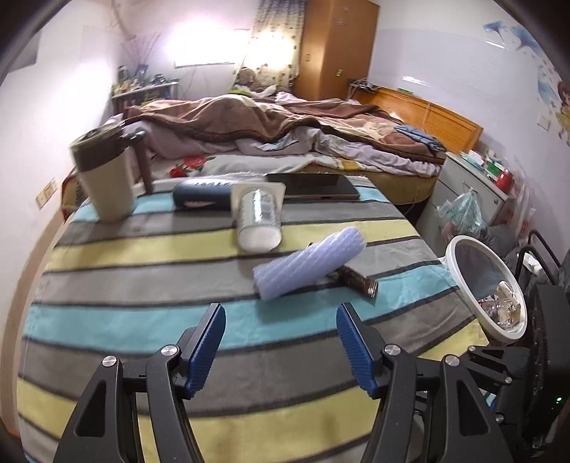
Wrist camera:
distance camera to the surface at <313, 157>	0.763 metres
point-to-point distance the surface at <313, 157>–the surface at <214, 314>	0.772 metres
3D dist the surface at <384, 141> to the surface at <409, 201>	0.363 metres
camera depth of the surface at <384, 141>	1.011 metres
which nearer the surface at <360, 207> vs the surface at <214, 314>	the surface at <214, 314>
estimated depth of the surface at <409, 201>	0.961 metres
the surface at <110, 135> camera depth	0.179 metres
